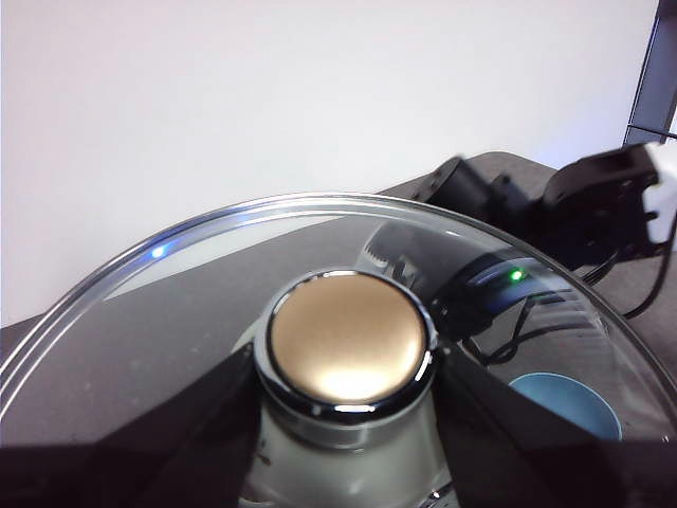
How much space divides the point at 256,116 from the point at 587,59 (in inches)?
38.96

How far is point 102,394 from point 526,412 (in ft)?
0.555

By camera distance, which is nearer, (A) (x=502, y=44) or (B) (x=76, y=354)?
(B) (x=76, y=354)

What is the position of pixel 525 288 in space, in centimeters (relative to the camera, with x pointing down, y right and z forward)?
(1.5, 7.9, 21.1)

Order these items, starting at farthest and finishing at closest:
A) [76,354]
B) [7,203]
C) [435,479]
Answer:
[7,203] > [76,354] > [435,479]

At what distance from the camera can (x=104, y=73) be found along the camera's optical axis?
687 mm

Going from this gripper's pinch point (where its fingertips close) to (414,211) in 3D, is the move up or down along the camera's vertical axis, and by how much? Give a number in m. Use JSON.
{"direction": "up", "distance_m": 0.046}

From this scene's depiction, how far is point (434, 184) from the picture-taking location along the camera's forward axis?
0.374 m

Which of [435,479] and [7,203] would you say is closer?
[435,479]

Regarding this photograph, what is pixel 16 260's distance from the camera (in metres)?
0.719

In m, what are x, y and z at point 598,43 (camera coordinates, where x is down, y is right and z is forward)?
(-0.574, 0.687, 1.314)

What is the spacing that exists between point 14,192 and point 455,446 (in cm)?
77.0

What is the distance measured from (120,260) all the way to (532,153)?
1.366 metres

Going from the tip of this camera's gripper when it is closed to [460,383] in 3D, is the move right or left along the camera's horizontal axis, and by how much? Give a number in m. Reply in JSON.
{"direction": "right", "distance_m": 0.024}

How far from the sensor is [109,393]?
19.6cm

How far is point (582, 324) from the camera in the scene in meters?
0.194

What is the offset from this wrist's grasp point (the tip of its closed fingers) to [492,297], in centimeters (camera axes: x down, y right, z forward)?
(-0.7, 6.8, 8.9)

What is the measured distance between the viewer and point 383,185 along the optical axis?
1101 mm

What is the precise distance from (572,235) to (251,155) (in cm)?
65.0

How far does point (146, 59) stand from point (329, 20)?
12.53 inches

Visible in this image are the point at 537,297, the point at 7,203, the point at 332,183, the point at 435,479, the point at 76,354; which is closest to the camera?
the point at 435,479

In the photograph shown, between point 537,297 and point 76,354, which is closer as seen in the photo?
point 76,354

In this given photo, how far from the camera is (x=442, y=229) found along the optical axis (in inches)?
8.55

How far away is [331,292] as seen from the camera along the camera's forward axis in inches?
4.62

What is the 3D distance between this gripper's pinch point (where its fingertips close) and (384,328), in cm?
2.7

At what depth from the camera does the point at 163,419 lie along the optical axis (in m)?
0.088

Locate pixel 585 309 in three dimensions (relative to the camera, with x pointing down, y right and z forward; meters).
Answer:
(0.022, 0.096, 0.194)
